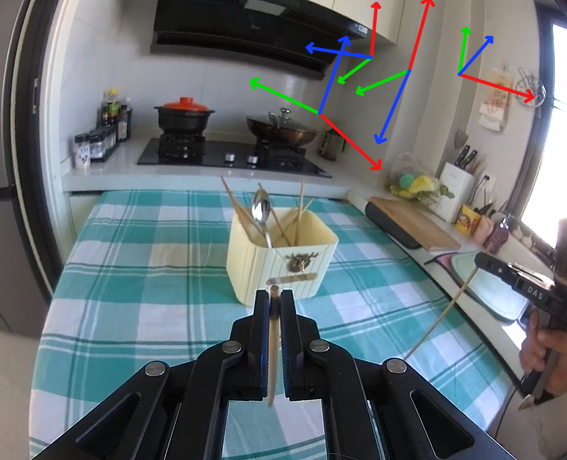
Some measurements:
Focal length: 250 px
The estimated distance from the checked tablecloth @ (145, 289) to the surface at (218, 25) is 105.5 centimetres.
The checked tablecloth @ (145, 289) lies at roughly 36.8 centimetres from the camera.
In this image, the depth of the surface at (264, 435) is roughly 22.1 centimetres.
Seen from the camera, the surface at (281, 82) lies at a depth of 115.4 centimetres.
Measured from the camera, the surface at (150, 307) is 34.1 centimetres away.
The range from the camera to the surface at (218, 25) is 76.2 centimetres.
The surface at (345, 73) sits 123.5 centimetres from the camera.
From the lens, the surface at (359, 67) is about 112.2 centimetres away.
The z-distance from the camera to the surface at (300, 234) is 48.1 centimetres.
